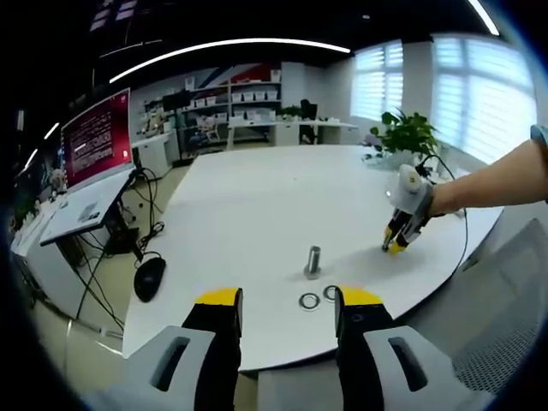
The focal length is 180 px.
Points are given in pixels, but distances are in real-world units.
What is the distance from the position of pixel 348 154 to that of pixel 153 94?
6.267 meters

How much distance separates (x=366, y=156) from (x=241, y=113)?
5004 mm

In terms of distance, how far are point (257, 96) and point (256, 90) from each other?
211 mm

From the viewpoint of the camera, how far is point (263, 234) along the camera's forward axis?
1.448 feet

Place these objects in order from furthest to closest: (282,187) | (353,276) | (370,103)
(370,103) > (282,187) > (353,276)

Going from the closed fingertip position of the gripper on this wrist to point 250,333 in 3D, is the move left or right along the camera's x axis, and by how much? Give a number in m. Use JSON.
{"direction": "left", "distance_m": 0.052}

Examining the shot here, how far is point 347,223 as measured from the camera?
1.547 feet

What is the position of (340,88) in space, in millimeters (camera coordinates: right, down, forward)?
(1536, -3330, 4087)

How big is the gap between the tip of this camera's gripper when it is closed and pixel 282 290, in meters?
0.206

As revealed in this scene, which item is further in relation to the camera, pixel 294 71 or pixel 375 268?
pixel 294 71

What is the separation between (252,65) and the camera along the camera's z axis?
422.9cm

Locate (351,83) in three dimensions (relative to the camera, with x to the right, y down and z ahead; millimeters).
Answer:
(1672, -3146, 3561)

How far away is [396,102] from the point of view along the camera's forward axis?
2.399 m

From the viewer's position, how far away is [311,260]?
31.6 cm

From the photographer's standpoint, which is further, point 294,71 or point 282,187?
point 294,71

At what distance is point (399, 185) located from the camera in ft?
0.857

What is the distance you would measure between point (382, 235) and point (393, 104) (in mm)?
3323

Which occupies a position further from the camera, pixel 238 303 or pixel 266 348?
pixel 266 348

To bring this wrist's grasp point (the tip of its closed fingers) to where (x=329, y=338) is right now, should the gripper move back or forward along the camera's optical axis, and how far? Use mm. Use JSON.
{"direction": "forward", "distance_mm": 98}

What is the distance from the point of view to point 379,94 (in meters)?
2.748

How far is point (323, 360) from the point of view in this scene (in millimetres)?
202

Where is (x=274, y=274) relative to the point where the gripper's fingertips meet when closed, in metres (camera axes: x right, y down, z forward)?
(-0.018, 0.078, 0.213)

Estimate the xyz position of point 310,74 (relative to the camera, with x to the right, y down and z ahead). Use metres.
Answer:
(0.812, -4.292, 4.654)

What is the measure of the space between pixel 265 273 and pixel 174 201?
18.42 inches

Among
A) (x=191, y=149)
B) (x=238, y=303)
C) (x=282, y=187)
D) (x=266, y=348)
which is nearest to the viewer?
(x=238, y=303)

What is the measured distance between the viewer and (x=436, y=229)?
1.421ft

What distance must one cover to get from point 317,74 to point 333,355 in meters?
6.475
